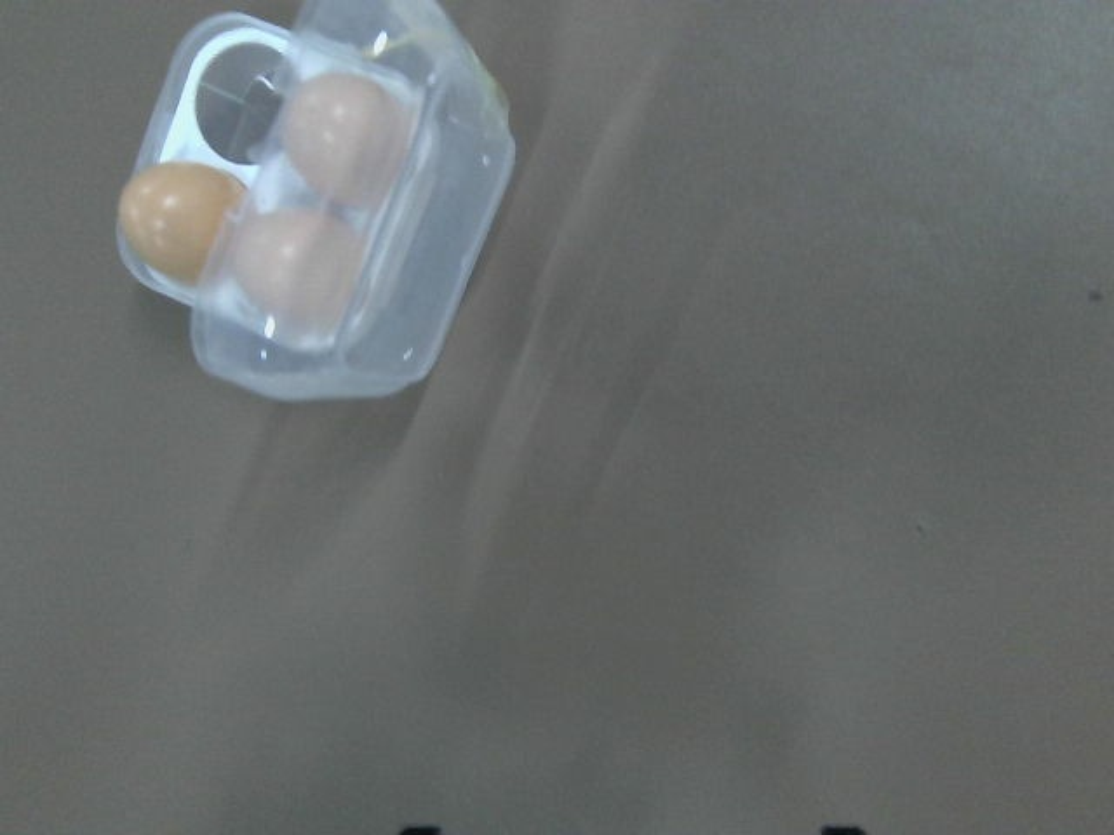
What's the range from the camera to the egg @ (x=176, y=204)?
Answer: 26.6 cm
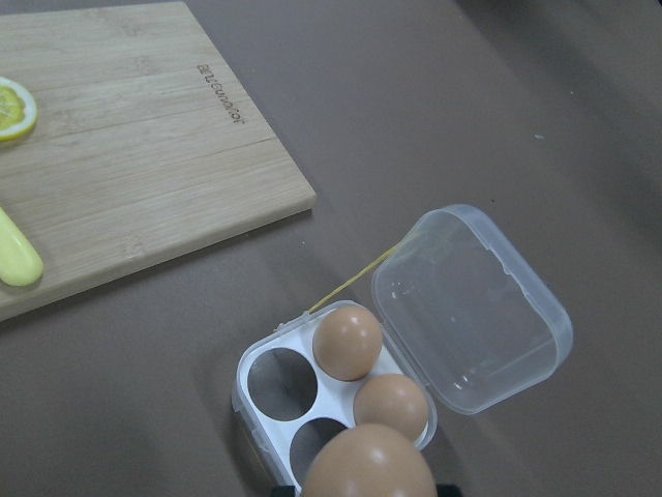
What's the range from the camera to the egg @ (x=348, y=335)?
Answer: 28.0 cm
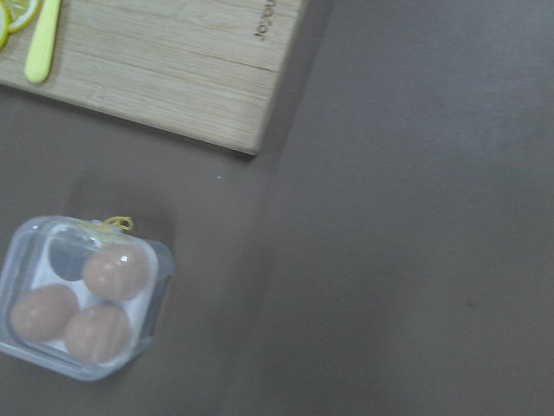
What's the range from the camera to the egg @ (x=39, y=316)?
Answer: 28.4 cm
